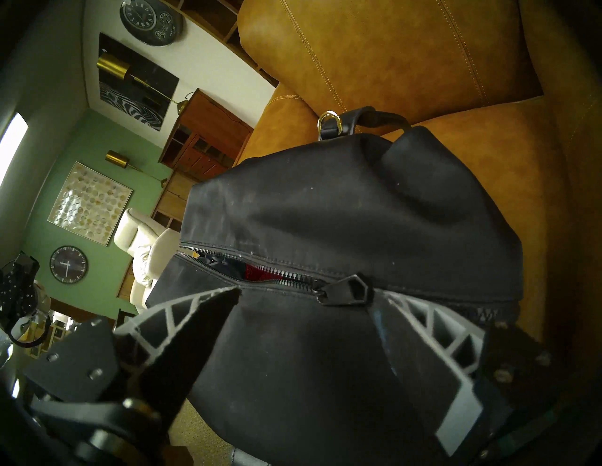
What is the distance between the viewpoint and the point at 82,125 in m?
3.02

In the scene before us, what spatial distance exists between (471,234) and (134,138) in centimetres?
471.7

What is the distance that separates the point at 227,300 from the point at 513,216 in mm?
324

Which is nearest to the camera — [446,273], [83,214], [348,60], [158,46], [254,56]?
[446,273]

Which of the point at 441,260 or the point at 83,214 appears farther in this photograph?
the point at 83,214

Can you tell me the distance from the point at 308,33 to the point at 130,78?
299.1 centimetres

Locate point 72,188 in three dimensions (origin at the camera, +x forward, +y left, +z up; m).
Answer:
(3.010, 3.570, 0.636)

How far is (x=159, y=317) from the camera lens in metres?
0.08

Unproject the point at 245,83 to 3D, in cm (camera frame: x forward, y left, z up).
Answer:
(199.4, 48.1, 134.0)

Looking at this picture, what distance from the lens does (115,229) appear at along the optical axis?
340.3cm

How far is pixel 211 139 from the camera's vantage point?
7.923ft

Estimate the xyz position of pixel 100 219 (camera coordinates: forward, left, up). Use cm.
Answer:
(327.5, 318.2, 13.5)

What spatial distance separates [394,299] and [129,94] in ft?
12.31

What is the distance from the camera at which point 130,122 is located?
3.26m

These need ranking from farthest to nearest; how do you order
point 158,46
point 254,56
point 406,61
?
point 158,46 → point 254,56 → point 406,61

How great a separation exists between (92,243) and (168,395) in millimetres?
4519

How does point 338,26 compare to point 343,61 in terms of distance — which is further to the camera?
point 343,61

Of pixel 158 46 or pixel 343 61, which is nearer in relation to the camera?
pixel 343 61

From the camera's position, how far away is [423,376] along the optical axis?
0.06 m

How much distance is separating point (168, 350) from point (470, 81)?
530 millimetres

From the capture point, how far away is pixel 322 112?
0.59m

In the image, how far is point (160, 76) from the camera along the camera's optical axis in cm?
212.3

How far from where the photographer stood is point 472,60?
0.31 meters
